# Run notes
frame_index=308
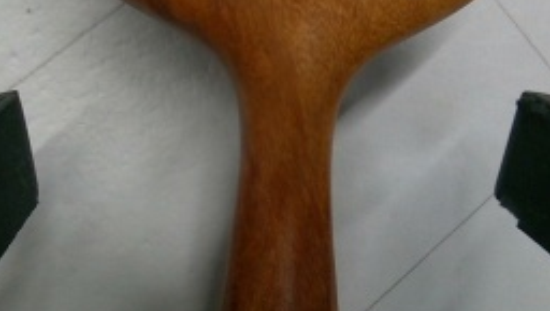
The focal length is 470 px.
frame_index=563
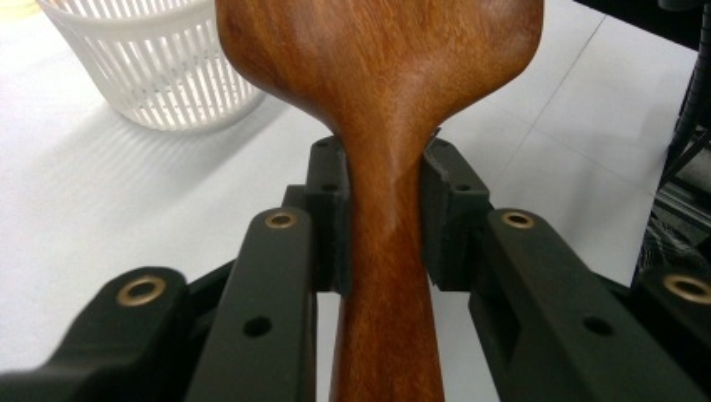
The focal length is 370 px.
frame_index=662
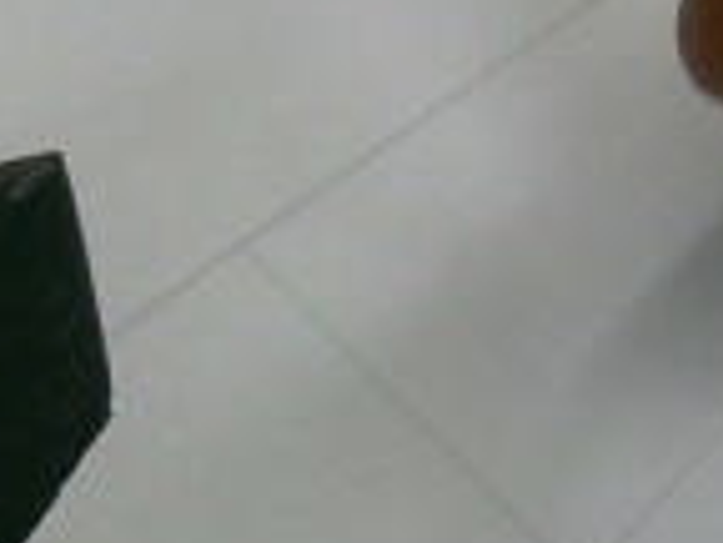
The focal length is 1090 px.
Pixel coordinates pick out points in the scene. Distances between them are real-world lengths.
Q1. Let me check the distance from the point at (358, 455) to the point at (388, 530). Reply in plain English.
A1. 0.015 m or so.

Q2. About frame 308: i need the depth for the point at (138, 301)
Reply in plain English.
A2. 0.105 m or so.

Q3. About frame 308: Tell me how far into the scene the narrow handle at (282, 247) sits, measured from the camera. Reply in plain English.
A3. The camera is 0.079 m from the narrow handle at (282, 247).

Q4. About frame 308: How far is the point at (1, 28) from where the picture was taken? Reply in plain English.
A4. About 0.101 m.

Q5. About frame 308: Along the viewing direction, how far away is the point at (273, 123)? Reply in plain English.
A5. The camera is 0.080 m from the point at (273, 123).

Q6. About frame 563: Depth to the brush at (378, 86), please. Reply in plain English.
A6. Close to 0.086 m.

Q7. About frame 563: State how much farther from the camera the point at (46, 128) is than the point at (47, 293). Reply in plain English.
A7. Around 0.057 m, I think.

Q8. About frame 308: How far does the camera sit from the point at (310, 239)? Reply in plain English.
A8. Its depth is about 0.078 m.

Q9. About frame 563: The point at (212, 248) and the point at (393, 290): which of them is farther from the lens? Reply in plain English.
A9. It's the point at (212, 248).

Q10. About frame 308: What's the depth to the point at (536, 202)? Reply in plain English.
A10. About 0.084 m.

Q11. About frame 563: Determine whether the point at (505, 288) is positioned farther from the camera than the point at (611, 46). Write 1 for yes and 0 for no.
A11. 0

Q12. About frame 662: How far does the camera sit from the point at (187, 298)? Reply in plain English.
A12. 0.217 m, roughly.

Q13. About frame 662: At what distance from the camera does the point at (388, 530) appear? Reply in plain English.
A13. That's 0.195 m.

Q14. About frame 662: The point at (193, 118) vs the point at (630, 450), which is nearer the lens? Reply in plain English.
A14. Pretty sure it's the point at (630, 450).

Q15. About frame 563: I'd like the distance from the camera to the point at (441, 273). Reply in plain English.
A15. About 0.081 m.

